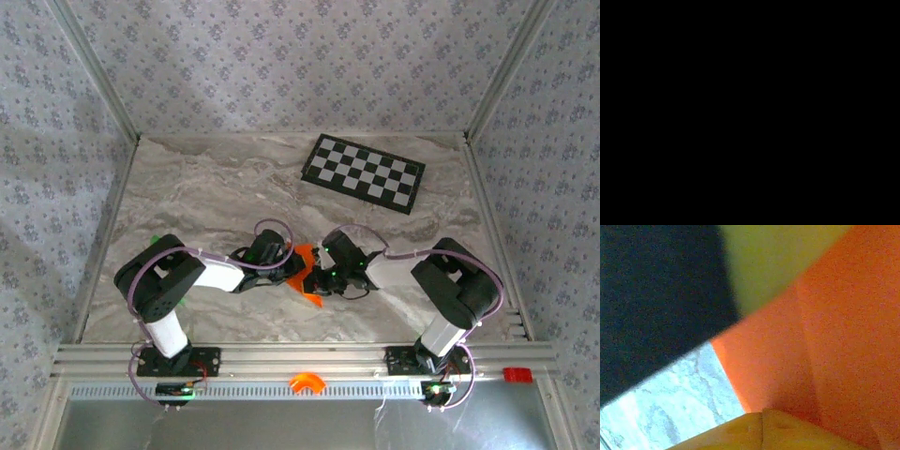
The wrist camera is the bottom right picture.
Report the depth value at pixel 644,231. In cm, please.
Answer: Roughly 3.1 centimetres from the viewpoint.
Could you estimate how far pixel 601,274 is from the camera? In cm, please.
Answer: The depth is 3.2 centimetres.
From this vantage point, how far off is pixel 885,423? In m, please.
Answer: The camera is 0.067 metres from pixel 885,423.
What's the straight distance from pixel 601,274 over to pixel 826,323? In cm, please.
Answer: roughly 4.8 centimetres
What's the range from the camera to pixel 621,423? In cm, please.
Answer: The camera is 20.7 centimetres from pixel 621,423.
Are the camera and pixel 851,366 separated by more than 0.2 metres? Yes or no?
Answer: No
